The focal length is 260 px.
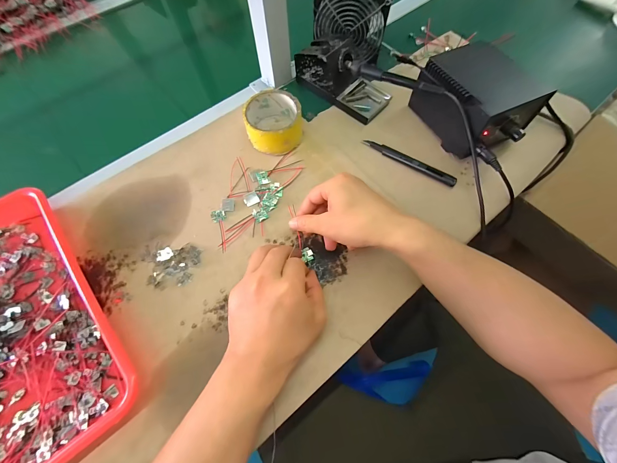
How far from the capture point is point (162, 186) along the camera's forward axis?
394mm

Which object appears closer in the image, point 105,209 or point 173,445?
point 173,445

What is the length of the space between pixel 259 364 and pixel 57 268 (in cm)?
30.7

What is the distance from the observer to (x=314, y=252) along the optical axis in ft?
1.13

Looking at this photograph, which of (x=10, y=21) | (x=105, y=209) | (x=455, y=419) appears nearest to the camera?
(x=105, y=209)

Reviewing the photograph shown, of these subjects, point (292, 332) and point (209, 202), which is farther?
point (209, 202)

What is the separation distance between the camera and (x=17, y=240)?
34.9 centimetres

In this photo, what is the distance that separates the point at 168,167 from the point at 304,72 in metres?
0.29

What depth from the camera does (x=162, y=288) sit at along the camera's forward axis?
329 millimetres

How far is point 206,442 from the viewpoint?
21.3 cm

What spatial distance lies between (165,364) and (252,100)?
37.4 cm

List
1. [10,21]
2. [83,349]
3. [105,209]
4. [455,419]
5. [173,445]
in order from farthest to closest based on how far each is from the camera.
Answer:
[10,21] → [455,419] → [105,209] → [83,349] → [173,445]

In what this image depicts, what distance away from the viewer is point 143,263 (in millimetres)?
342

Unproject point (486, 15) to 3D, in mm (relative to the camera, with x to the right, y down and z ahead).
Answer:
(521, -632, 762)

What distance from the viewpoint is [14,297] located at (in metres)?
0.32

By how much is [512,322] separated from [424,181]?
211 millimetres

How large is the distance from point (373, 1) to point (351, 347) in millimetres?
499

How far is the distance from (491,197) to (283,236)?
0.991ft

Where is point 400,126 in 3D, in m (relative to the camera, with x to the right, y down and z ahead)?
(0.151, -0.173, 0.428)

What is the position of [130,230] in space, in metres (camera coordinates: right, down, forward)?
(-0.247, -0.001, 0.360)

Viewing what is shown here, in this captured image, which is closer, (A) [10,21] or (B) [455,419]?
(B) [455,419]

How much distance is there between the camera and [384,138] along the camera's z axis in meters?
0.41

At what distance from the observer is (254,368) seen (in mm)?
233
